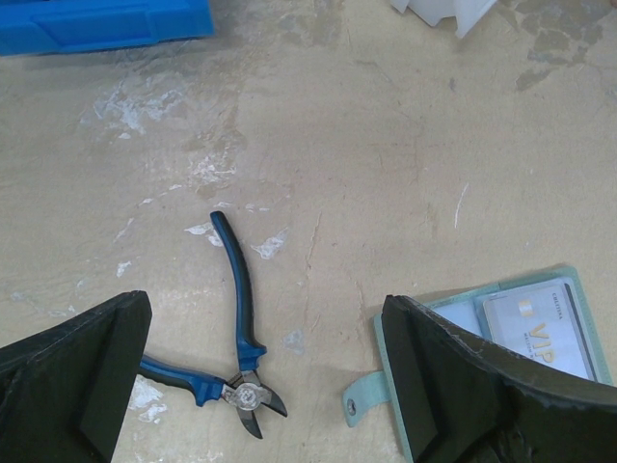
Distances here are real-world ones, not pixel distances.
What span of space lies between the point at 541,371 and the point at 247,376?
8.72 inches

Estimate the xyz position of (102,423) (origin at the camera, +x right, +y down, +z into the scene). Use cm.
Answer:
(-5.5, 5.2, 10.8)

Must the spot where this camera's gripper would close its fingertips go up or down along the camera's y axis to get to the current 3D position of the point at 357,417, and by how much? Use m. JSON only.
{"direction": "down", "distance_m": 0.093}

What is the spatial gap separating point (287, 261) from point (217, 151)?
0.098m

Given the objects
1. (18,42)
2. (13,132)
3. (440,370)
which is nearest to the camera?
(440,370)

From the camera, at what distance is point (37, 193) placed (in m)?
0.295

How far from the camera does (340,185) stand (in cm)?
31.6

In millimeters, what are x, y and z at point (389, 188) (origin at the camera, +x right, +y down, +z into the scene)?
(61, -33, 320)

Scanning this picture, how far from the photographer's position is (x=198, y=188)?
30.6cm

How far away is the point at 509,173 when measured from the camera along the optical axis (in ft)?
1.084

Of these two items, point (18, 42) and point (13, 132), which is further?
point (13, 132)

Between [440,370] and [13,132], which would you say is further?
[13,132]

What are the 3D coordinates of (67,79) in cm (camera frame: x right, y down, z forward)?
(-18.5, -11.7, 30.8)

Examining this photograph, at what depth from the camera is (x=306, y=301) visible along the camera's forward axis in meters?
0.302

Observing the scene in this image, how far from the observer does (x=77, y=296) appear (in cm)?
28.7

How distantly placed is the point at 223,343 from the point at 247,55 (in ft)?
0.723

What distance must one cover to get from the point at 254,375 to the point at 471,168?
224 millimetres

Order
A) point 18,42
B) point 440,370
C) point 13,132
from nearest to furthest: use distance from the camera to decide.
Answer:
point 440,370
point 18,42
point 13,132

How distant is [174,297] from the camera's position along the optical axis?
0.963ft

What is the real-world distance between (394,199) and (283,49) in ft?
0.480

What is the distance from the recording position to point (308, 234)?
12.17 inches

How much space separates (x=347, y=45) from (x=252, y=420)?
287 millimetres

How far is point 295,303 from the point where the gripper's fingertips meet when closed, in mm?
156

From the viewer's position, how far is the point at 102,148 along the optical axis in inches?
11.95

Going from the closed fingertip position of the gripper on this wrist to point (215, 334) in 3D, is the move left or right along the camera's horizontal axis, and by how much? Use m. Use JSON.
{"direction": "left", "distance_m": 0.051}

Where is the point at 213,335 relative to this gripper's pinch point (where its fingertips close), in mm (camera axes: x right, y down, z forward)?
(-52, 49, 145)

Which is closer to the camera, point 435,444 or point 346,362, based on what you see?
point 435,444
